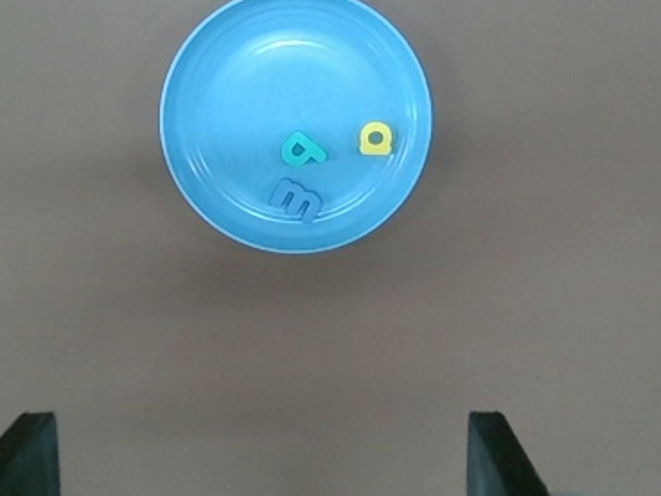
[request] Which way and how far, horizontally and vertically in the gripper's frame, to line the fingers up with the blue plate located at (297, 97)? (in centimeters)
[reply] right: 0.1, then up: 8.0
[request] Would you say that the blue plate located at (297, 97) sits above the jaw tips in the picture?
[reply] yes
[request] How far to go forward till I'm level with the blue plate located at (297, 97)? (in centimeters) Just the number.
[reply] 37.0
